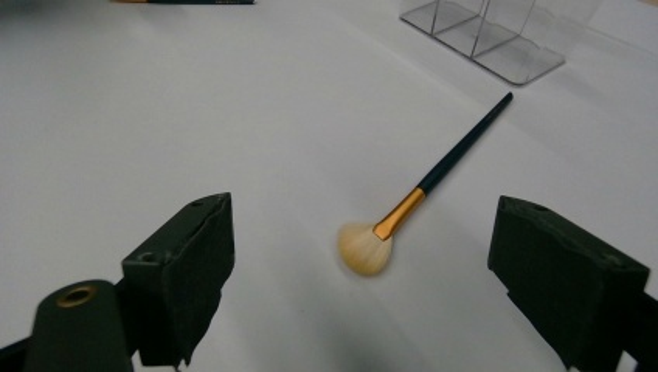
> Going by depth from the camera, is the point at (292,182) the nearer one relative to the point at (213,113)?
Yes
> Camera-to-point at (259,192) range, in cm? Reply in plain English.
Around 19cm.
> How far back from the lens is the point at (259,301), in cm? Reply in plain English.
Looks like 15cm.
